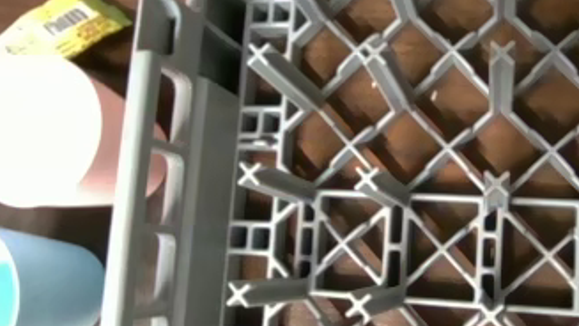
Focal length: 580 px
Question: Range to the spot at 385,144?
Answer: 32.4 cm

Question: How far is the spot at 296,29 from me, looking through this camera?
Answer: 34.6 cm

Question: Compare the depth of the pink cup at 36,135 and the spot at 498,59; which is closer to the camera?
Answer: the spot at 498,59

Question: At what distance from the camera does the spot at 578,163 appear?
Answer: 28.1 cm

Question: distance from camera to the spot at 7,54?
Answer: 38.5 cm

